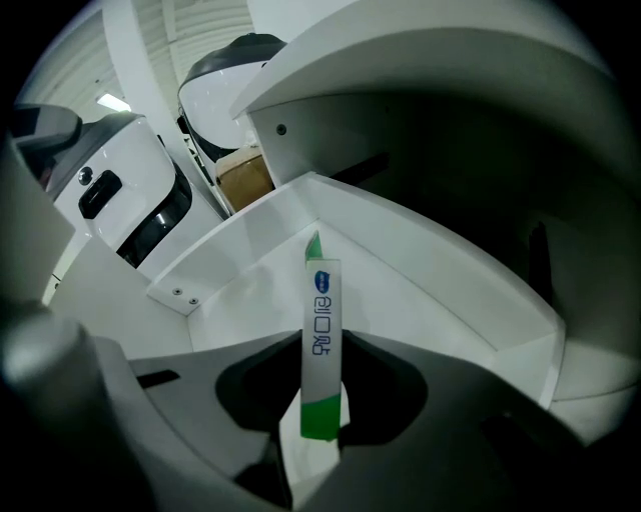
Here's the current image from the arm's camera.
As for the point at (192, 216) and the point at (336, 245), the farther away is the point at (192, 216).
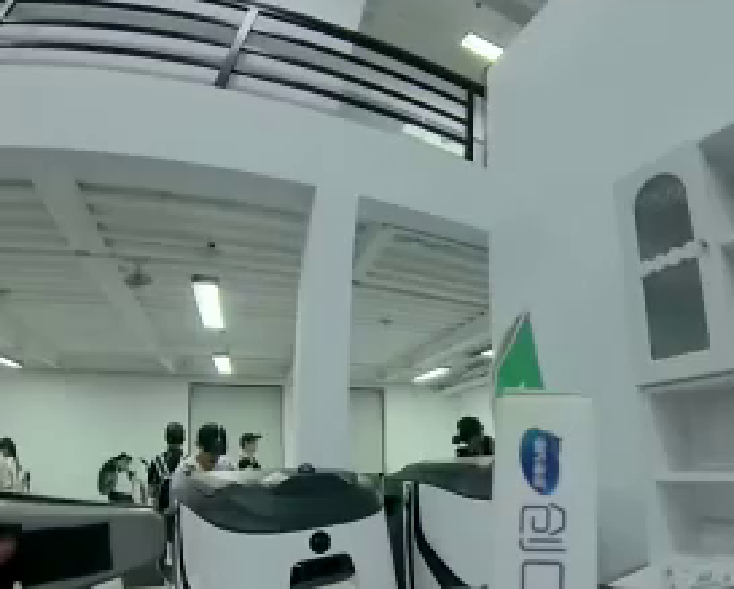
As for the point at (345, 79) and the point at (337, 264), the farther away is the point at (345, 79).
